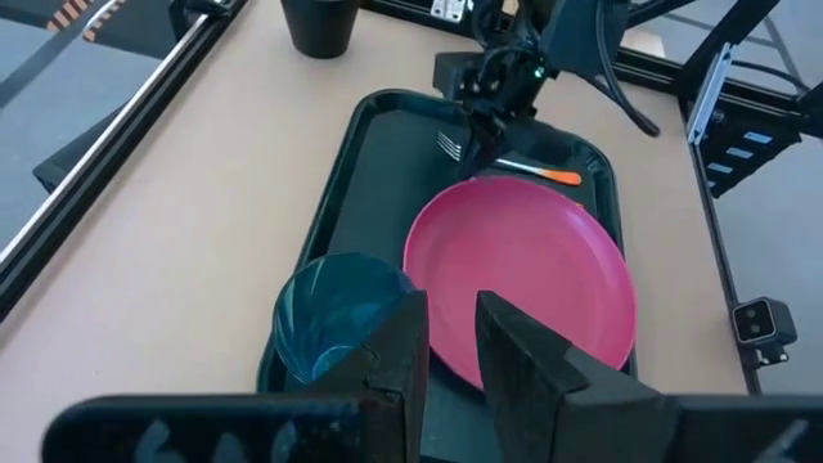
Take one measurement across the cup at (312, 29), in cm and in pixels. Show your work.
Physical size ≈ 9.2 cm
Opposite edges: (289, 29), (351, 29)
Size in pixels = 351 - 289 = 62 px
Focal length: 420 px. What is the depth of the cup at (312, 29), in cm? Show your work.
Depth = focal length · physical size / size in pixels = 420 · 9.2 / 62 = 62.3 cm
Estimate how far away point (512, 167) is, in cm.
58.3
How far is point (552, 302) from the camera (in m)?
0.472
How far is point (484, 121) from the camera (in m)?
0.444
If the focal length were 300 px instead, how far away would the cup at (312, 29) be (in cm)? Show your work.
Depth = focal length · physical size / size in pixels = 300 · 9.2 / 62 = 44.5 cm
